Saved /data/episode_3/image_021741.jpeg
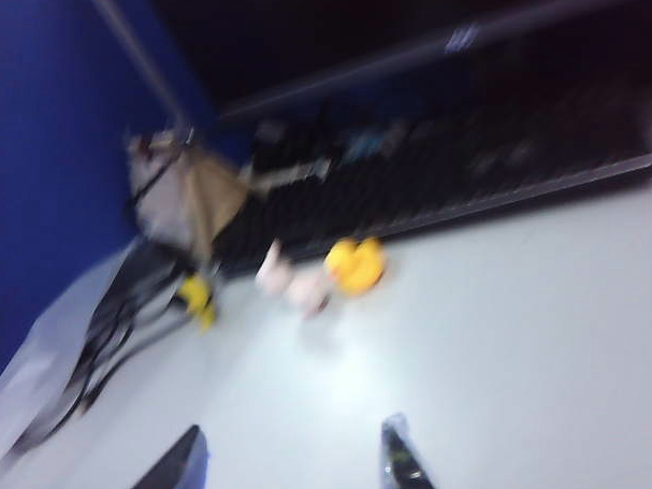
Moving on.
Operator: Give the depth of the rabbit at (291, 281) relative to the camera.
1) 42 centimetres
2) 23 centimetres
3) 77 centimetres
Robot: 1
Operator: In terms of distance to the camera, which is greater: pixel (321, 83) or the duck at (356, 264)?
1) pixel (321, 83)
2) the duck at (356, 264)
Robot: 1
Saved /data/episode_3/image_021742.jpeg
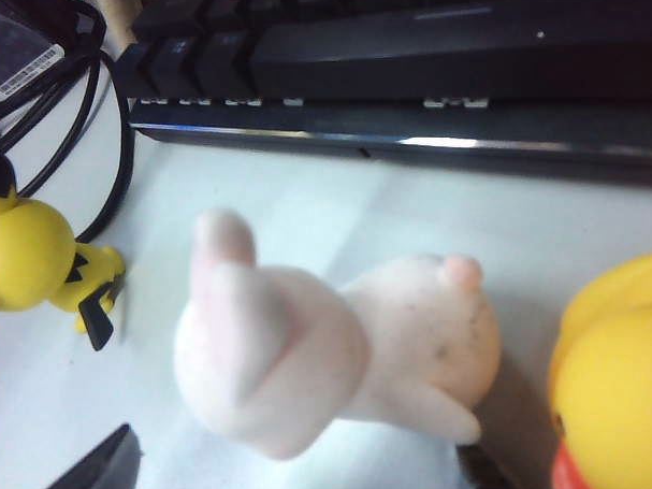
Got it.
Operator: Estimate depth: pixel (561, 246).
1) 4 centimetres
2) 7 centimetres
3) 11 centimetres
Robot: 3
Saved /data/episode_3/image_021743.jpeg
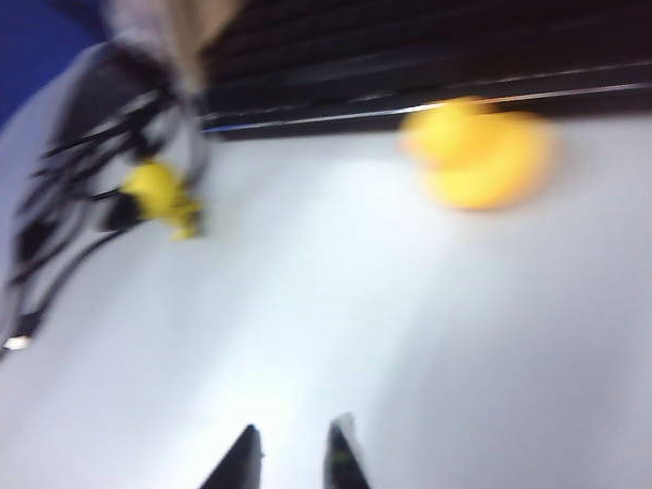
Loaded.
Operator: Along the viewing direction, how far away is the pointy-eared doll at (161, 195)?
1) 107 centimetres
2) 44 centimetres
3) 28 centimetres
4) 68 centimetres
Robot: 3
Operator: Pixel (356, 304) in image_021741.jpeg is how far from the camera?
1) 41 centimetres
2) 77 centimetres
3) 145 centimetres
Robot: 1
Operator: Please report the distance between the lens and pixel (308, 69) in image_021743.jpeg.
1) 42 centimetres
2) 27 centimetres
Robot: 2
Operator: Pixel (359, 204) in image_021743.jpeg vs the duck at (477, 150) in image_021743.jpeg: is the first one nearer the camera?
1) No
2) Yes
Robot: 1
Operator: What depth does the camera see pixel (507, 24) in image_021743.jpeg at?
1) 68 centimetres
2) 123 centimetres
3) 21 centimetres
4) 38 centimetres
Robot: 3
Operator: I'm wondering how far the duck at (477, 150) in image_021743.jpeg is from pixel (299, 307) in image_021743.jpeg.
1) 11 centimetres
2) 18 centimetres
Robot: 1
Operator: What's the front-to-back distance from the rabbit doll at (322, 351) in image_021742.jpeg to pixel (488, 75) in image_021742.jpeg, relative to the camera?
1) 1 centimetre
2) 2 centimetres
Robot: 2
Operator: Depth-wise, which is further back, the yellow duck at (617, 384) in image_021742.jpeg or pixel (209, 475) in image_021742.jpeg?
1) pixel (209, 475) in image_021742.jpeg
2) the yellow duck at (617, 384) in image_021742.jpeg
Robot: 1
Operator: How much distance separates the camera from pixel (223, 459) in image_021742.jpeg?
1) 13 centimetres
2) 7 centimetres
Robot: 1
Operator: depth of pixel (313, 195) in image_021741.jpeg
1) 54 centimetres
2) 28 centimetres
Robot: 1
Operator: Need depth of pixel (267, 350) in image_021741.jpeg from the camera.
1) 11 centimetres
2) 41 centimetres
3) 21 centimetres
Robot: 2
